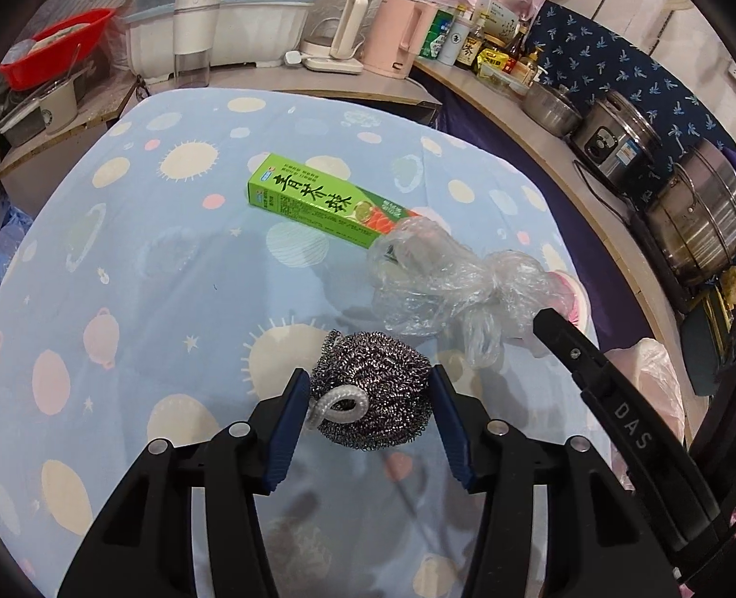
The box at pixel (314, 205) lies at roughly 20.3 cm from the camera.
The bag at pixel (442, 283) lies at roughly 15.6 cm from the camera.
The point at (392, 389) lies at roughly 11.8 cm from the camera.
The cup at pixel (573, 292) lies at roughly 21.8 cm from the camera.
The steel wool scrubber at pixel (373, 392) lies at roughly 11.7 cm from the camera.
The point at (463, 197) lies at roughly 30.8 cm from the camera.
The blue spotted tablecloth at pixel (153, 273) lies at roughly 16.7 cm from the camera.
From the lens, the point at (319, 455) is about 15.0 cm away.
